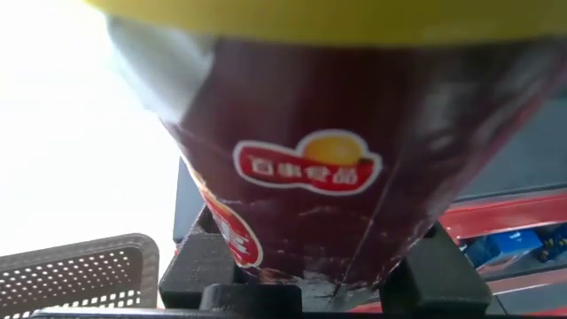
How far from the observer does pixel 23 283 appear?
334 millimetres

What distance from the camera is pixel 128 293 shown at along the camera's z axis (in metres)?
0.37

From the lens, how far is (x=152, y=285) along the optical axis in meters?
0.31

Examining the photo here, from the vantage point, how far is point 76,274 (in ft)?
1.10

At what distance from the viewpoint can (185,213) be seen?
0.30 m
